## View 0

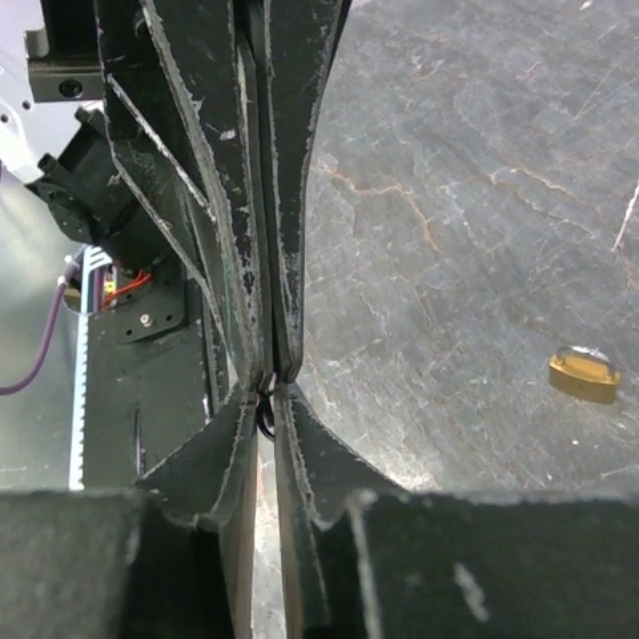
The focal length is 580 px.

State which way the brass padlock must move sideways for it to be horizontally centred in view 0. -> left
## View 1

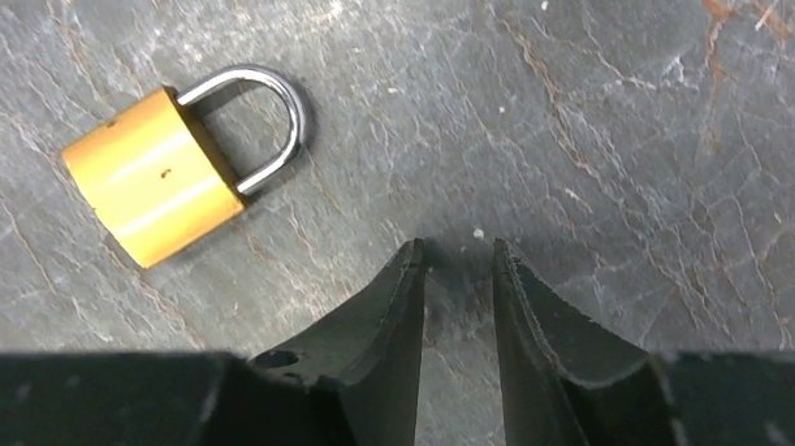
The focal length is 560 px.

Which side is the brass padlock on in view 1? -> left
